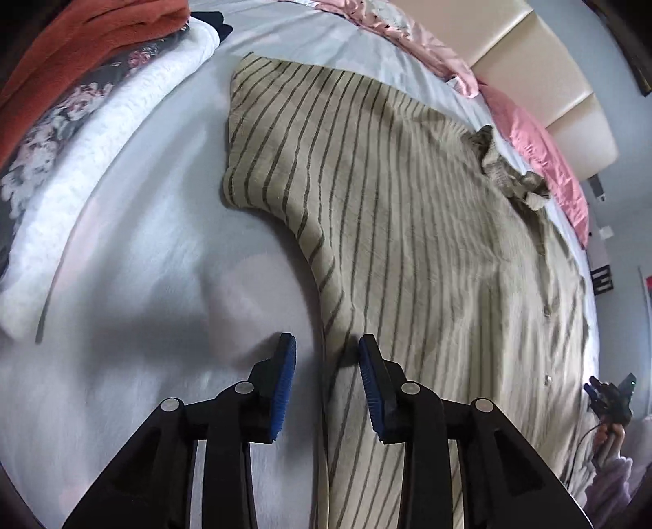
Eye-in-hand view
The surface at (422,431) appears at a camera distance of 5 centimeters.
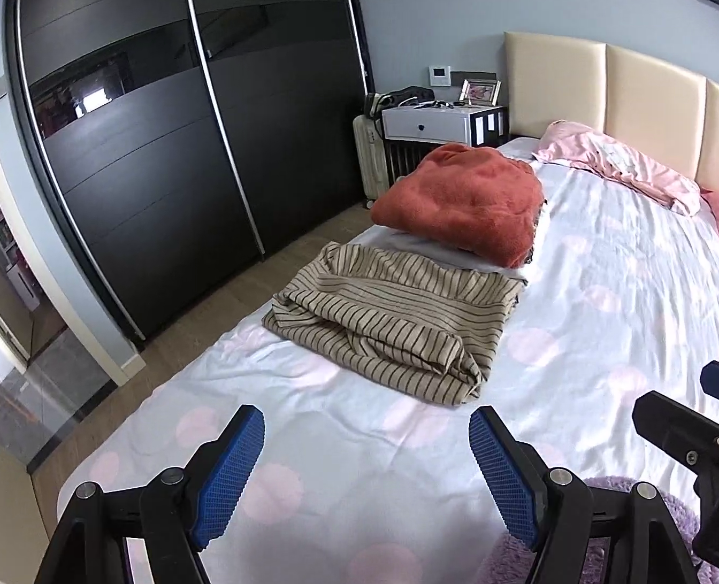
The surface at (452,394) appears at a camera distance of 34 centimeters.
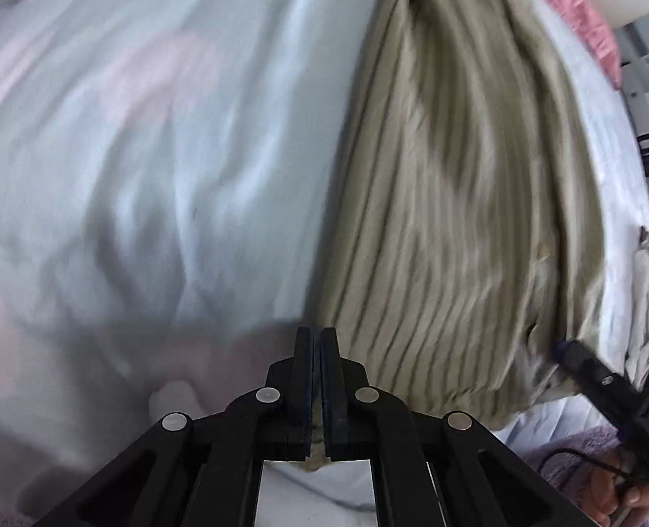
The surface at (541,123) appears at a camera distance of 15 centimeters.
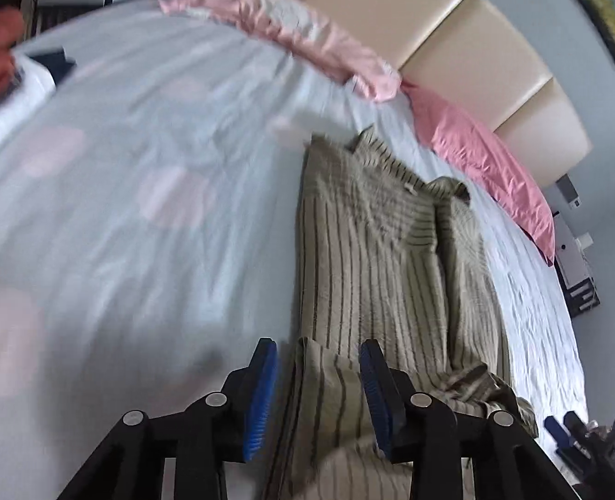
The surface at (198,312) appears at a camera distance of 17 centimeters.
